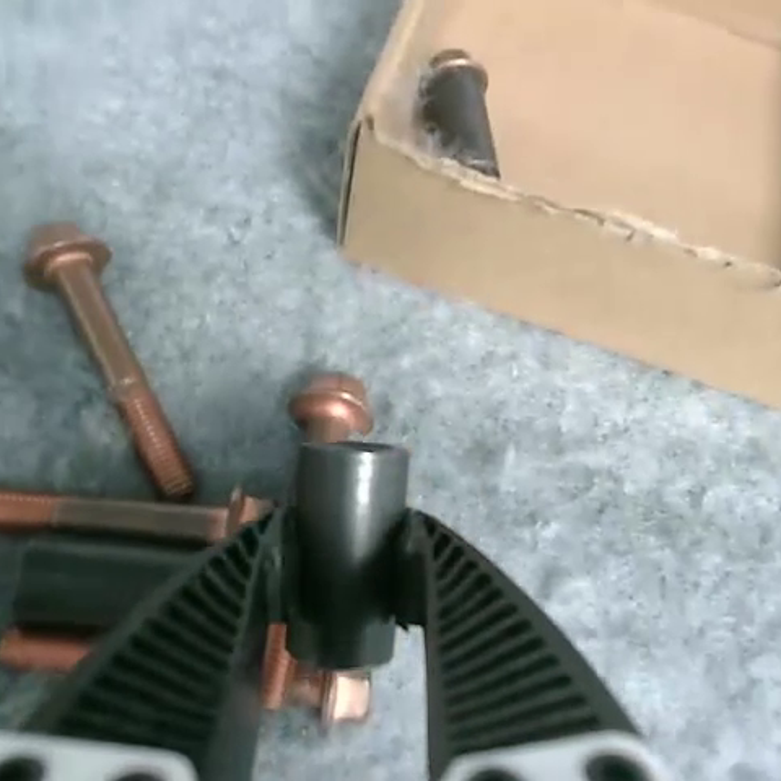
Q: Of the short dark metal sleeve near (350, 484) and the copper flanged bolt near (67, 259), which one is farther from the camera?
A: The copper flanged bolt.
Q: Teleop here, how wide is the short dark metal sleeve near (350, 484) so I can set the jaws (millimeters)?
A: 18 mm.
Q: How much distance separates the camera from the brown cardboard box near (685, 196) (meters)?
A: 0.244 m.
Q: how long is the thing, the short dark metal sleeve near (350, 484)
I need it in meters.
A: 0.037 m.
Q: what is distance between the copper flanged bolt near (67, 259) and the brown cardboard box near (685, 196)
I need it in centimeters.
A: 19.2 cm.
